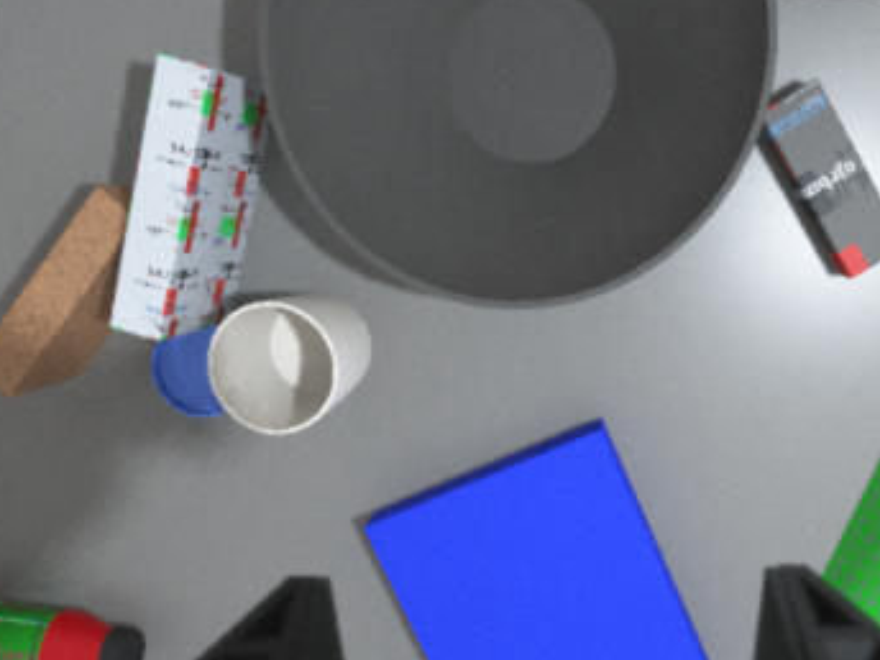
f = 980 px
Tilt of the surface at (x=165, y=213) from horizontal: 0°
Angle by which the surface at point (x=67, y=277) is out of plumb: 90°
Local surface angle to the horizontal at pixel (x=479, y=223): 52°
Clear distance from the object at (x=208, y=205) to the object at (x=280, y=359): 2.0 centimetres
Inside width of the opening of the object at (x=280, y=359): 6.0 centimetres
